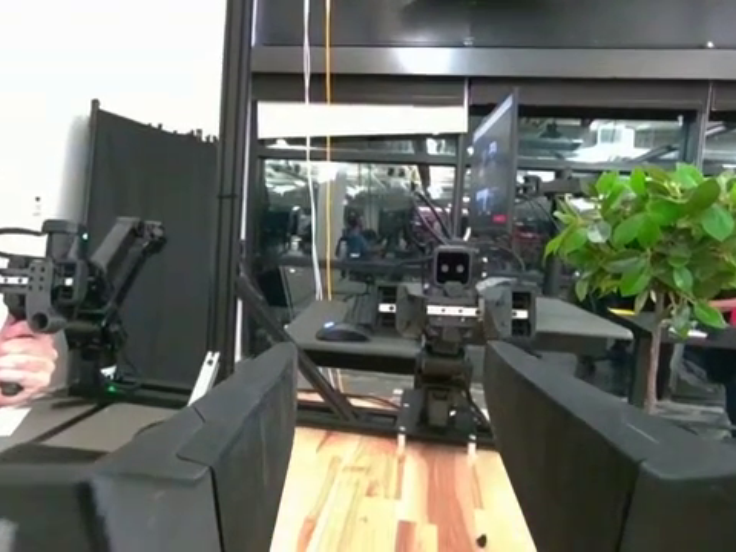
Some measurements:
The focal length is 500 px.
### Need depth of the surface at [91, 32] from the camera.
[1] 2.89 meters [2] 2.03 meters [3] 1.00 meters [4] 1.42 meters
[1]

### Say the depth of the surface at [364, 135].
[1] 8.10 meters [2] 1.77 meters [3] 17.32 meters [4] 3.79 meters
[4]

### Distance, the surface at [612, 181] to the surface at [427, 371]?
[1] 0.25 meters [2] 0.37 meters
[2]

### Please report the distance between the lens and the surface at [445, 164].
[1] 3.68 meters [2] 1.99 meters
[1]

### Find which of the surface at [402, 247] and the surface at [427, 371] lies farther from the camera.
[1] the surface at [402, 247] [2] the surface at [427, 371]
[1]

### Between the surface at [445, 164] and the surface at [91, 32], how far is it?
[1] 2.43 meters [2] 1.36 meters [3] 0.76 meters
[1]

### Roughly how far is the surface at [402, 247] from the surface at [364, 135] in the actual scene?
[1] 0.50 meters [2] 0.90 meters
[2]

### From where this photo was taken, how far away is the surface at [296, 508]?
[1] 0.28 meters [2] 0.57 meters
[2]

